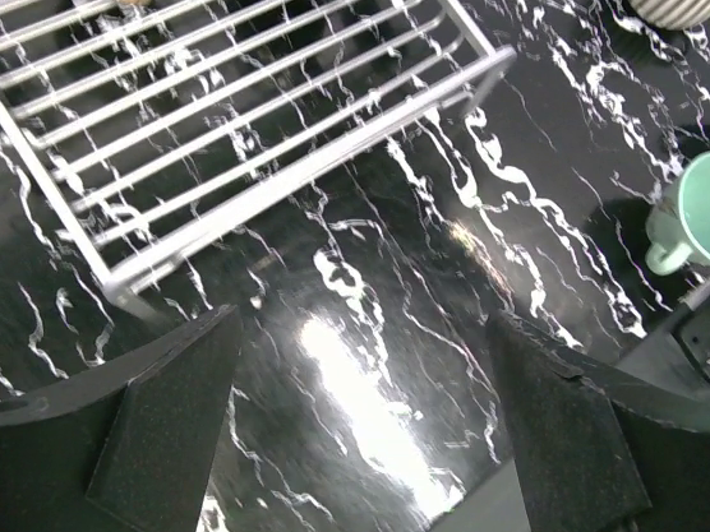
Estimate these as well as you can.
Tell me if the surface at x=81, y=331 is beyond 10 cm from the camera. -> yes
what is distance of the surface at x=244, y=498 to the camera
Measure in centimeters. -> ~32.8 cm
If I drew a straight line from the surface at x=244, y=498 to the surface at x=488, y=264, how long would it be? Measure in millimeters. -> ~244 mm
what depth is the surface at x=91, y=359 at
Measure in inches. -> ~12.9 in
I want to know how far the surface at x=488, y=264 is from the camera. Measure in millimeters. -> ~394 mm
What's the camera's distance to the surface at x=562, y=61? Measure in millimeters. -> ~449 mm
